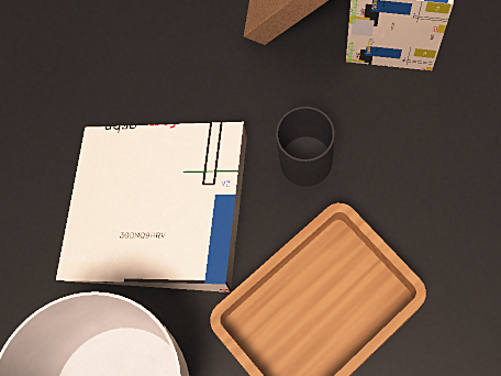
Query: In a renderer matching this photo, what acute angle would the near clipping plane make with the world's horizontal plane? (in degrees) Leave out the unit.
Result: 18
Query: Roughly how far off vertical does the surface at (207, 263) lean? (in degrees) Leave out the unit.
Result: 76
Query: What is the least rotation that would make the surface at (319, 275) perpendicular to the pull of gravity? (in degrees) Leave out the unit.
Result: 0
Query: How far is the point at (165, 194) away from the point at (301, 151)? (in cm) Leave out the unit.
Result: 8.6
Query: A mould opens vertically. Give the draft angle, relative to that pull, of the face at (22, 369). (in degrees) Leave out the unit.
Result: 4
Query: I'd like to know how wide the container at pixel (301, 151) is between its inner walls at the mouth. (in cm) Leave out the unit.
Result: 3.1
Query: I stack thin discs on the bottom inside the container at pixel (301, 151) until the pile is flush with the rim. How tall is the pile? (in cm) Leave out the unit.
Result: 4.5
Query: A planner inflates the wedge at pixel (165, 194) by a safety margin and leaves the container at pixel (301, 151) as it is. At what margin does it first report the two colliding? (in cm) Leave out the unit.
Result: 2.2
